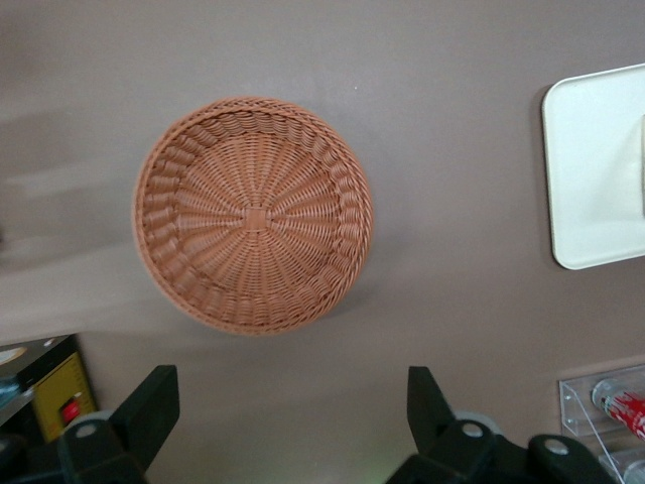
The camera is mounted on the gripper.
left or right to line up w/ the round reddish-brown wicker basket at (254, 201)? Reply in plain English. Easy: left.
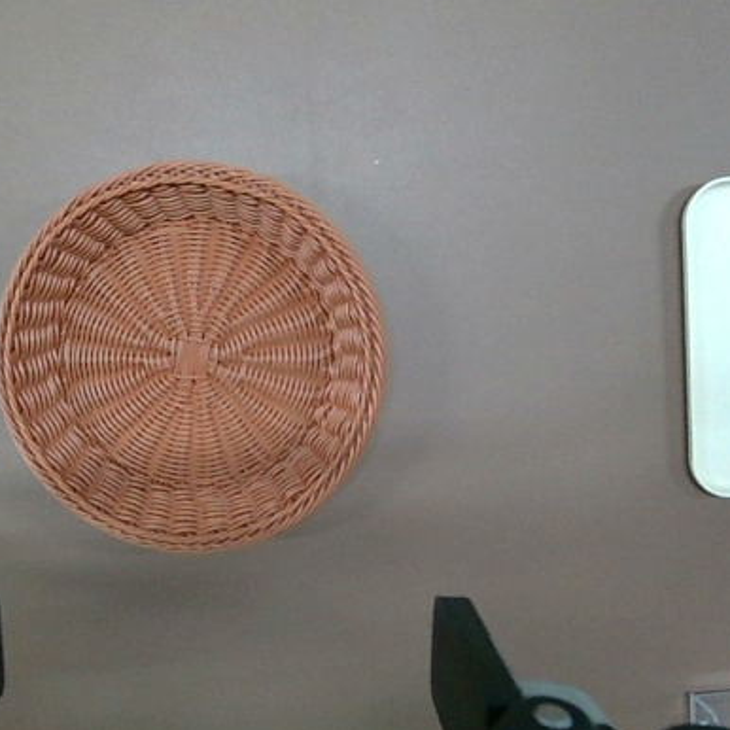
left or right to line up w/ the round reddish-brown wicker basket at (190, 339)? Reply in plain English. Easy: left.
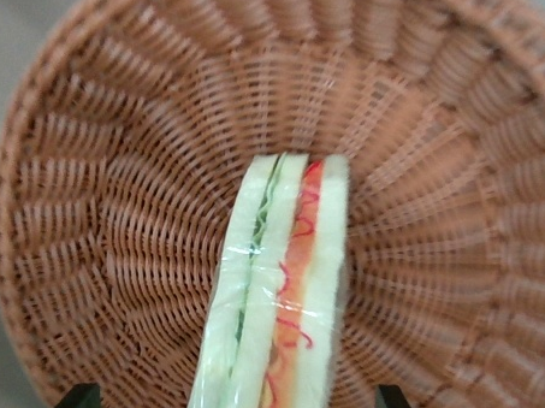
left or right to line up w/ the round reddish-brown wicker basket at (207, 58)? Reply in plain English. Easy: left.
